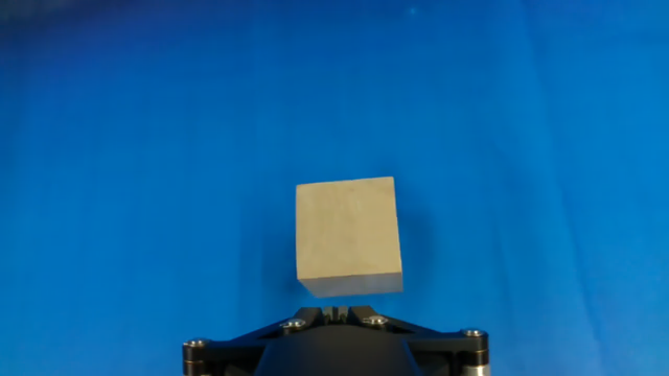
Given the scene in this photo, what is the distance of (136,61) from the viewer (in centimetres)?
43.7

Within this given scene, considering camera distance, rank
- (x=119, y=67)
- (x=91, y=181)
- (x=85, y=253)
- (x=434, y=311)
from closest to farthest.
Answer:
(x=434, y=311)
(x=85, y=253)
(x=91, y=181)
(x=119, y=67)

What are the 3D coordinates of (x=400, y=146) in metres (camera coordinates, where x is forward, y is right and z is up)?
(0.355, 0.047, 0.036)

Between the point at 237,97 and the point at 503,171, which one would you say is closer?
the point at 503,171

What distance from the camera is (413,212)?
1.086 feet

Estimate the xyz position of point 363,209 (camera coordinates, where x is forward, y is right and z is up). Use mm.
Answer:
(274, 14, -9)

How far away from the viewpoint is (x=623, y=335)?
0.276 m

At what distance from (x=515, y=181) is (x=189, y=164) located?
24.8 cm

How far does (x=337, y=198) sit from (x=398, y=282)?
0.060 meters

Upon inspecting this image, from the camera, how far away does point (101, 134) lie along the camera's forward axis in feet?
1.332

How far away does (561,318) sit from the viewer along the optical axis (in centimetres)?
28.6

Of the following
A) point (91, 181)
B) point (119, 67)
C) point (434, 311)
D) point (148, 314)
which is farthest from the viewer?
point (119, 67)

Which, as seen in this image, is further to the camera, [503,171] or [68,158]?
[68,158]

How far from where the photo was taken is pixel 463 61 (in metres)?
0.380

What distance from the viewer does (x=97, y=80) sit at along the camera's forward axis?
0.433m

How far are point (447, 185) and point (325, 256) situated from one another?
11.8 cm

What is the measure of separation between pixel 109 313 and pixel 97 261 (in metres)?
0.043

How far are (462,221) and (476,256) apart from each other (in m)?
0.026

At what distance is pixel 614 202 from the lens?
1.024ft

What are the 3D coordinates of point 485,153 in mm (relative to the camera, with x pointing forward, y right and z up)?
(342, 106, 30)

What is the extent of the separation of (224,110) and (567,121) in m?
0.267

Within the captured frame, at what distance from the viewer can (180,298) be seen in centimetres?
33.0
